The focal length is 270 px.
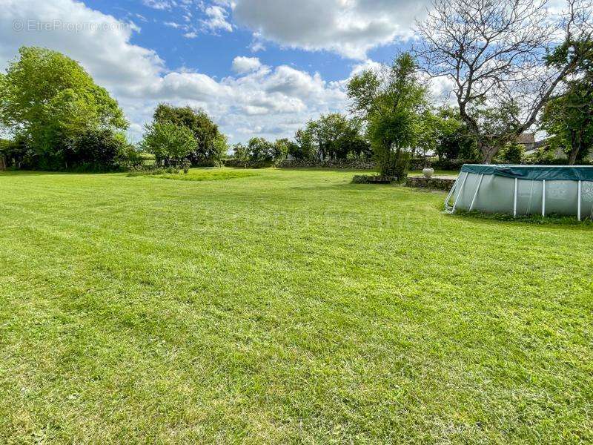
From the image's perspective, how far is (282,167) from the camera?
34.1m

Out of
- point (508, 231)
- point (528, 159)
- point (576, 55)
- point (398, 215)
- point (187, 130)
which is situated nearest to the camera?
point (508, 231)

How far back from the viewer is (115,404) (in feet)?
5.37

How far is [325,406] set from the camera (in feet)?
5.36

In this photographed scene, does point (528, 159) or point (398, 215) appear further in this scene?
point (528, 159)

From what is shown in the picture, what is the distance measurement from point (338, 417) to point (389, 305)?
4.41 feet

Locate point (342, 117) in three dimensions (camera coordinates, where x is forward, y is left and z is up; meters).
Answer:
(34.16, -5.81, 13.38)

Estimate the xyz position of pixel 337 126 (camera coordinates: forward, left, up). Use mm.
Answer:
(33938, -5213, 12164)

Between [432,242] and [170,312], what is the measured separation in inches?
163

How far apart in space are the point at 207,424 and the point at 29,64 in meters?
39.3

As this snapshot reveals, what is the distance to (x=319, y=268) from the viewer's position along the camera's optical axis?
3.54 m

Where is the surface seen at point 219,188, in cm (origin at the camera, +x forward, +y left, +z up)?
(1298, 372, 164)

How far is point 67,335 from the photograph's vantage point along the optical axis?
224cm

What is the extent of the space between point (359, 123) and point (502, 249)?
20248mm

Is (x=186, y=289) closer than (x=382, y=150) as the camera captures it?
Yes

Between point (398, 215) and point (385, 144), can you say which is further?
point (385, 144)

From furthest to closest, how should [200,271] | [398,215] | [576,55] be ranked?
[576,55]
[398,215]
[200,271]

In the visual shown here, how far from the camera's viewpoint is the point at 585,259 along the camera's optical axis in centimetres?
375

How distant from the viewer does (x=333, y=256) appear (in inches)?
155

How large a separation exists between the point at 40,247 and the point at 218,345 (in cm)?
416

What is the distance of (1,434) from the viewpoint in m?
1.47

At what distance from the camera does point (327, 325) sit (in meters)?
2.38

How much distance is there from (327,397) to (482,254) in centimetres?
352
